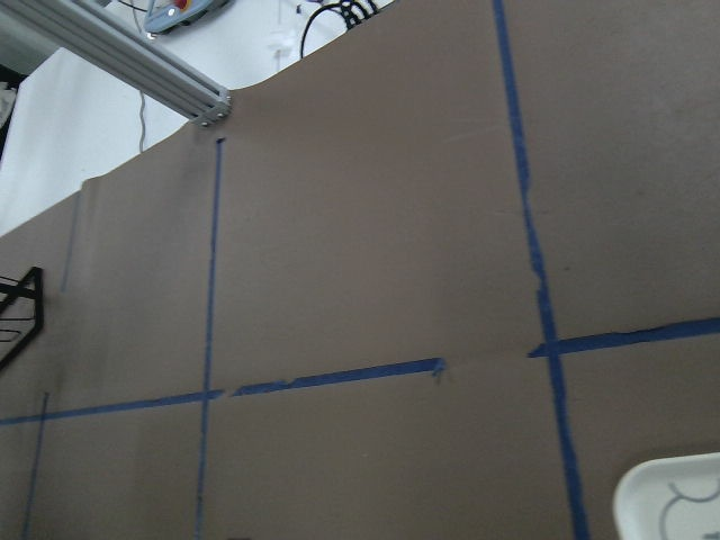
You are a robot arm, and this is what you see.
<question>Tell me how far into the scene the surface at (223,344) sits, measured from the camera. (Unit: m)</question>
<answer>0.602 m.</answer>
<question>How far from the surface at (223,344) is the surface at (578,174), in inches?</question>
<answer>16.4 in.</answer>
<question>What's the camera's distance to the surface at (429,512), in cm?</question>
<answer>40.6 cm.</answer>
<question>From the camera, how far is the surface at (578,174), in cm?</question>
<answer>40.6 cm.</answer>
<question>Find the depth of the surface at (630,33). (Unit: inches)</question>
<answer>16.2 in.</answer>
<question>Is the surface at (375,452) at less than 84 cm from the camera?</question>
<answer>Yes.</answer>
